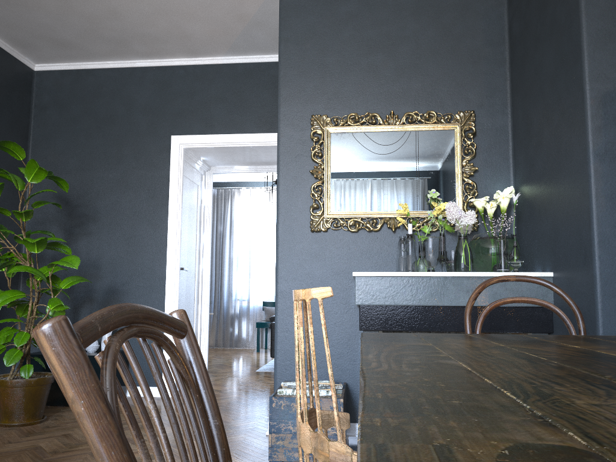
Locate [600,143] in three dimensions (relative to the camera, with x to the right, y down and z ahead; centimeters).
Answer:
(122, -40, 223)

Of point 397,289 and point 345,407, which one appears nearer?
point 397,289

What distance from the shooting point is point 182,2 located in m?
3.94

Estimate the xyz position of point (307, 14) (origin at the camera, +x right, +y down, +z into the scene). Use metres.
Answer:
(-0.01, -1.52, 3.60)

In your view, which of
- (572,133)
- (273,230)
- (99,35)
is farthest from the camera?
(273,230)

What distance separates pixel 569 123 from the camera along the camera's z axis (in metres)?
2.44

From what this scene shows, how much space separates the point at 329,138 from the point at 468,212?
40.6 inches

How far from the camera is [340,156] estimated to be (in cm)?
344

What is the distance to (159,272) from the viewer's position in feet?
15.3

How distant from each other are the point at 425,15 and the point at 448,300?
77.0 inches

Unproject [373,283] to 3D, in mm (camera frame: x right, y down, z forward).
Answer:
(339, 224, 2749)

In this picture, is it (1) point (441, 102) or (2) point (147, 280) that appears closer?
(1) point (441, 102)

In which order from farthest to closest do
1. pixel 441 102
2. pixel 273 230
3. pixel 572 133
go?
pixel 273 230 > pixel 441 102 > pixel 572 133

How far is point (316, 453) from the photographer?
1.05 metres

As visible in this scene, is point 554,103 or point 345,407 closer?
point 554,103

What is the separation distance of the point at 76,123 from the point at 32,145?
0.47 meters

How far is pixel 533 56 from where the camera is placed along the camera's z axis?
2947 millimetres

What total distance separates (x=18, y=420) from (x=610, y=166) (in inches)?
144

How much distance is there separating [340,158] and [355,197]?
269mm

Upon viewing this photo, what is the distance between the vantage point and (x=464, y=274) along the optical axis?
270 cm

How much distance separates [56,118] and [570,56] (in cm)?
434

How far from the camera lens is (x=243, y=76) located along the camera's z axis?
15.7 feet

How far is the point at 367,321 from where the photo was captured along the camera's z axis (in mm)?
2748
